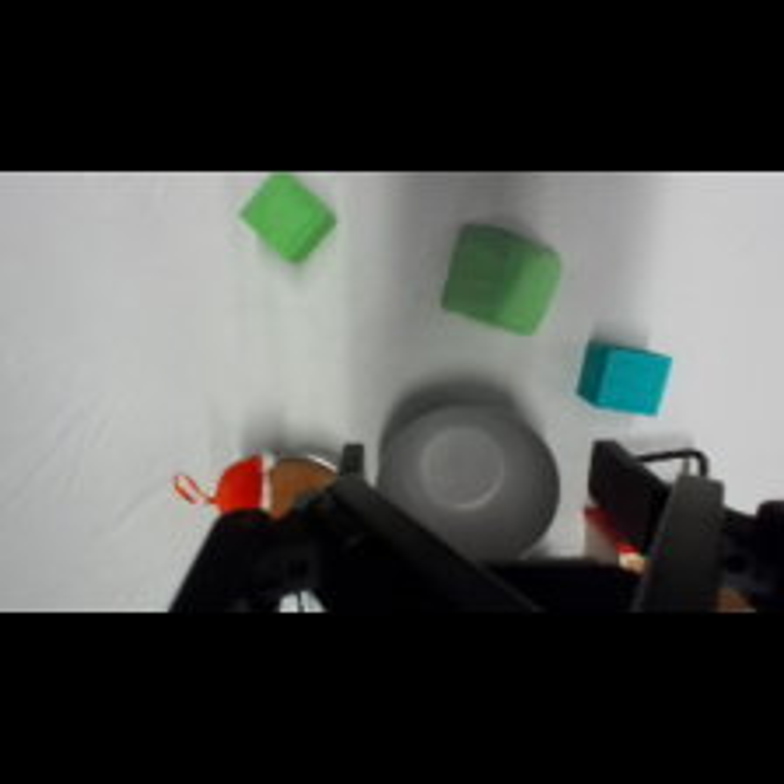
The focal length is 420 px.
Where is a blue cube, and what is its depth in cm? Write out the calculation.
Location: (624, 376)
Edges: (617, 411), (630, 346)
Size in the image = √((630 − 617)² + (411 − 346)²) = 66 px
Real size ≈ 6.0 cm
Distance = focal length × real size ÷ size in the image = 420 × 6.0 ÷ 66 = 38.2 cm
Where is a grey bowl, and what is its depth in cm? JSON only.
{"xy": [470, 477], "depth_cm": 45.2}
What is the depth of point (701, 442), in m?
0.441
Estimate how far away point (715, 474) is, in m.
0.447
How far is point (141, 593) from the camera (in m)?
0.512
